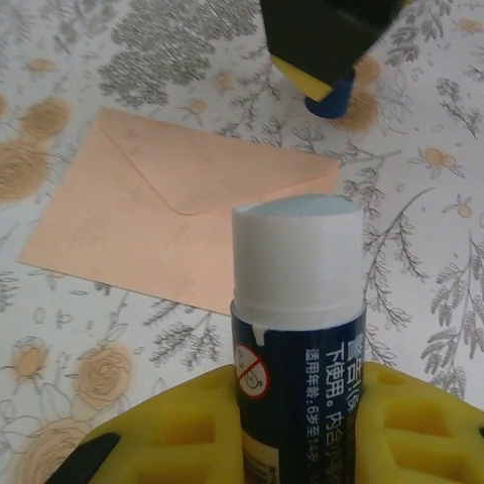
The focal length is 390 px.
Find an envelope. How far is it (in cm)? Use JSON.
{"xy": [134, 219], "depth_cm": 22.7}
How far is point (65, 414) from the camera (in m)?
0.185
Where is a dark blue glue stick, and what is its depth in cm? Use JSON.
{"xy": [298, 308], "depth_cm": 6.3}
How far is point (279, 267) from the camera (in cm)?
6.2
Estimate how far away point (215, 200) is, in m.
0.234
